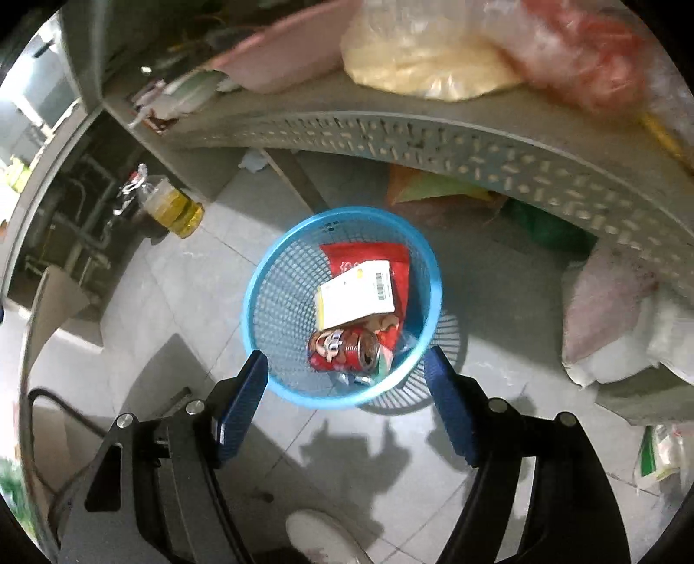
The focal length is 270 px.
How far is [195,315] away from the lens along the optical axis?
70.9 cm

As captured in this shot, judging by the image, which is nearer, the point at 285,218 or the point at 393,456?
the point at 393,456

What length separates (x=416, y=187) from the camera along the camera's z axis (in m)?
0.406

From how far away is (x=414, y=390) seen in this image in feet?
1.359

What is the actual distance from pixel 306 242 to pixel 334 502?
456 mm

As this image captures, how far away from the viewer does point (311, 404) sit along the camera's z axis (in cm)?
25.2

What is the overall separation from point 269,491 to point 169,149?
1.056 meters

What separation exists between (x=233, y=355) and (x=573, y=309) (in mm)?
691

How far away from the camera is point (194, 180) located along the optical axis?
2.758 feet

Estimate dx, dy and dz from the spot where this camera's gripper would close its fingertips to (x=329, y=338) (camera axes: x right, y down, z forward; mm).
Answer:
(-22, 34, 238)

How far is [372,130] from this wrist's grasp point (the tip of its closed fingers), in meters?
0.177

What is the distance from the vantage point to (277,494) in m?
0.407

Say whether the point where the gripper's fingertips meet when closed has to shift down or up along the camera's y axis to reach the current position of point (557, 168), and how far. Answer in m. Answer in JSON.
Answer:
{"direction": "up", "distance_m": 0.108}

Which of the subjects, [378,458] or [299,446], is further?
[299,446]

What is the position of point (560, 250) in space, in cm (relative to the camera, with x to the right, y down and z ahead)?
(42.0, -7.2, 39.4)

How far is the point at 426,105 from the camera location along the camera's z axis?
155 millimetres

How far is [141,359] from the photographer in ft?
2.477

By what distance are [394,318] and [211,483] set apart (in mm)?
319

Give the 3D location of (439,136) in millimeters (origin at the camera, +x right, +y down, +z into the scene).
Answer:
(66, -105, 157)

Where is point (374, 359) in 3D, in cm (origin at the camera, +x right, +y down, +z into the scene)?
(4.0, 9.6, 35.2)

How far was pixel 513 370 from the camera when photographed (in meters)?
0.362

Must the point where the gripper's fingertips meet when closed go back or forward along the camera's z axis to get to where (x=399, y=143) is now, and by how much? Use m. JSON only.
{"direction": "forward", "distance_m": 0.058}

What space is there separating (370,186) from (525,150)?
0.534 meters

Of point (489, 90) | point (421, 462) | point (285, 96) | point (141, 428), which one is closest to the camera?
point (141, 428)

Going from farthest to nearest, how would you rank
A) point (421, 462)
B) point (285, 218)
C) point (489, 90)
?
1. point (285, 218)
2. point (421, 462)
3. point (489, 90)

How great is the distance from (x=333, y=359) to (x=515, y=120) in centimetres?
33.6

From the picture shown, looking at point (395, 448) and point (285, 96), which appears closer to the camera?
point (285, 96)
